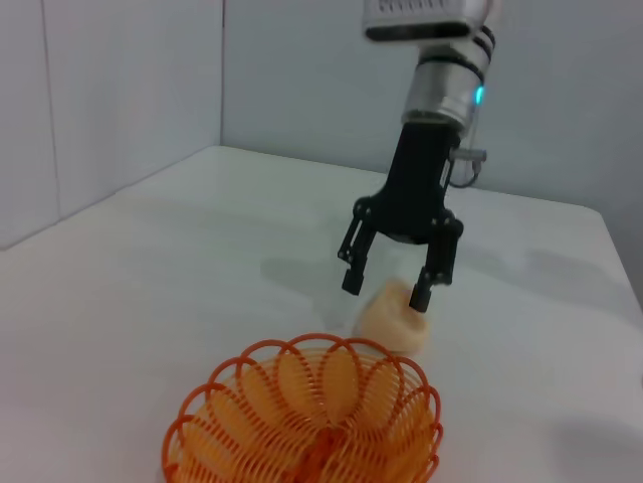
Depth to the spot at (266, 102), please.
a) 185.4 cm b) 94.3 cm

b

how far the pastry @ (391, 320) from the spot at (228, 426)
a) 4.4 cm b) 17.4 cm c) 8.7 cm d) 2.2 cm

b

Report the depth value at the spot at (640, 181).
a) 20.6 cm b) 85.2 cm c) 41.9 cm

b

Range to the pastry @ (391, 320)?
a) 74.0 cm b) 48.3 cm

b

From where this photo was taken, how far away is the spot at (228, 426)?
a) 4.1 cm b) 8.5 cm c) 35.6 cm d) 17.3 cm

c

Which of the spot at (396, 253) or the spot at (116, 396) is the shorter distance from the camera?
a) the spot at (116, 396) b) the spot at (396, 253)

a

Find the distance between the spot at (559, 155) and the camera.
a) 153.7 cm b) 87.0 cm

b

